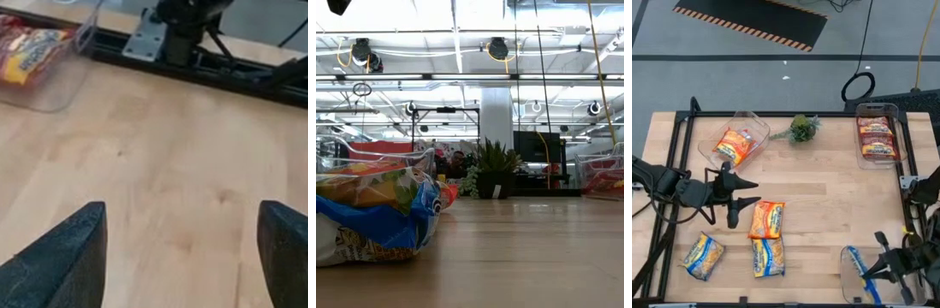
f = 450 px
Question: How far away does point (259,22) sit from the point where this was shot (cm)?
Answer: About 234.8cm

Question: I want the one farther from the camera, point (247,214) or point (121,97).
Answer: Point (121,97)

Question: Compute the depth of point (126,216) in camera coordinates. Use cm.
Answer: About 46.3cm

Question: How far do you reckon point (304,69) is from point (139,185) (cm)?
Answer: About 30.5cm

